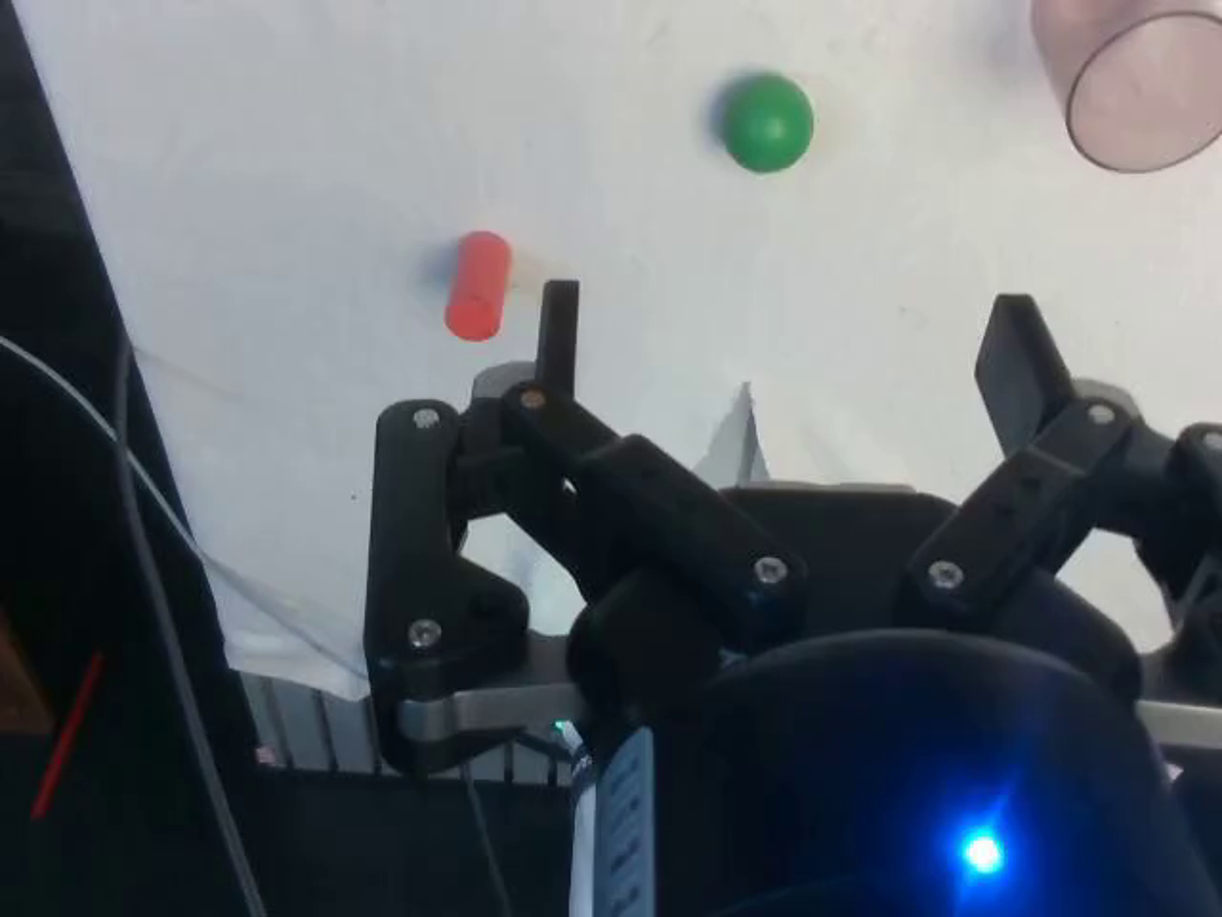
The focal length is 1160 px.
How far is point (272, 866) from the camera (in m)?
1.055
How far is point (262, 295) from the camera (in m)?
0.671
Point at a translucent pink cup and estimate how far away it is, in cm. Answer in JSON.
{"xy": [1137, 77], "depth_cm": 45.3}
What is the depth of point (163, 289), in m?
0.672
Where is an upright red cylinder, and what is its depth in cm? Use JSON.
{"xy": [480, 283], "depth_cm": 59.9}
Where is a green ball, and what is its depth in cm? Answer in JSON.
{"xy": [770, 119], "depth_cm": 53.7}
